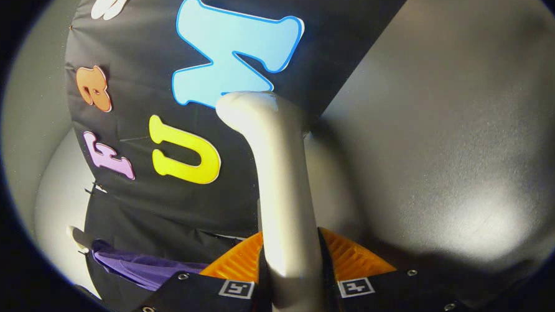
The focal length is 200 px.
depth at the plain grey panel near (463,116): 7.1 centimetres.
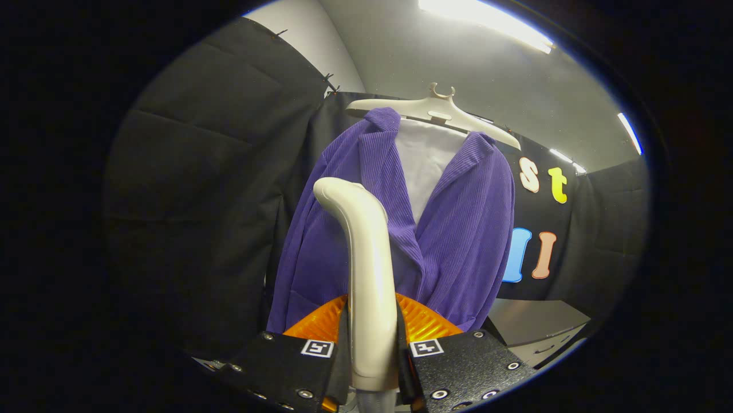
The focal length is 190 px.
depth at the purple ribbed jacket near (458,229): 24.3 centimetres.
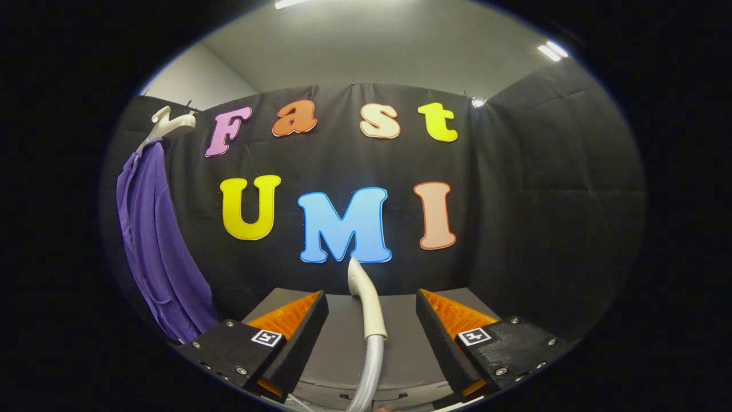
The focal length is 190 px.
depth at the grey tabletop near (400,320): 31.5 centimetres.
